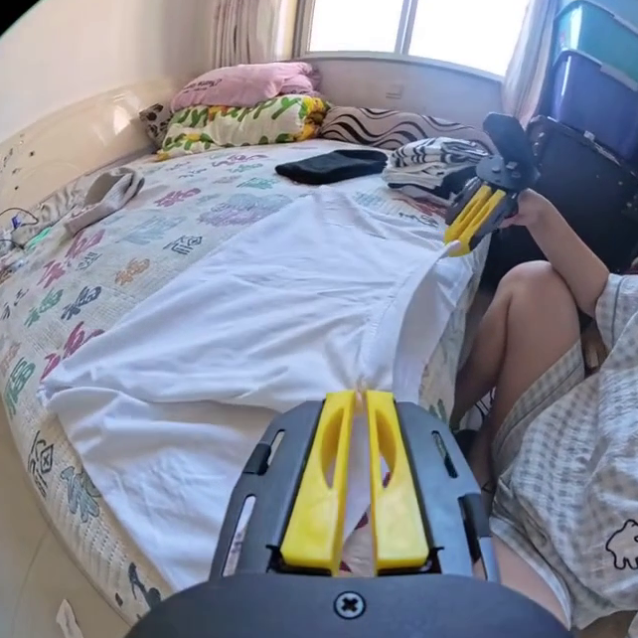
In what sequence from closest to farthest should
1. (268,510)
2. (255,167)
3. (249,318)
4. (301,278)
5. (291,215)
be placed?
(268,510)
(249,318)
(301,278)
(291,215)
(255,167)

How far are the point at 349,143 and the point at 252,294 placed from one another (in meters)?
1.420

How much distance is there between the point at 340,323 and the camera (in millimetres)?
304

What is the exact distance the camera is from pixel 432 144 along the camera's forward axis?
0.647 m

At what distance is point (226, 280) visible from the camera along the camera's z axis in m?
0.370

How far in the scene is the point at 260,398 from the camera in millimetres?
233

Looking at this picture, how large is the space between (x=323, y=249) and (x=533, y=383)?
46.9cm

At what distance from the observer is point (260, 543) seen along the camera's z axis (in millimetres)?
54

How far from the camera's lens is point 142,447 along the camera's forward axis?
206mm

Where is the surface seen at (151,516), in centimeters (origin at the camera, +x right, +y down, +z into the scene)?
(-14.2, 14.5, 16.4)

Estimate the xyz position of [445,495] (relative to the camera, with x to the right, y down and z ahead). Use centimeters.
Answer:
(3.5, 4.8, 6.1)

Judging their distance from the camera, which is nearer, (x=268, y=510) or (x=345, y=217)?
(x=268, y=510)

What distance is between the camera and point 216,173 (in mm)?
886

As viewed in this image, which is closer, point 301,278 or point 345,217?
point 301,278

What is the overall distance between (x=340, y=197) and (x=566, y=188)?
0.961 m

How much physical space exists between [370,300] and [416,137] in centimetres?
134.1

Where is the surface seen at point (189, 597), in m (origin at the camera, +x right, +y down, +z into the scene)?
(-0.031, 0.055, 0.035)

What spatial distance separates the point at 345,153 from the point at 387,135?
64.5 cm

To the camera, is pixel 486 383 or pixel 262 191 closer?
pixel 486 383

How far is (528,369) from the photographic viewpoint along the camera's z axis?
1.470ft

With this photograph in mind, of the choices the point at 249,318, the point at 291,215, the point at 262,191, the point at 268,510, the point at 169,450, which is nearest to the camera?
the point at 268,510

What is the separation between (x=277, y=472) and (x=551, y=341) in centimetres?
57.6

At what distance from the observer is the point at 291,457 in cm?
8.1
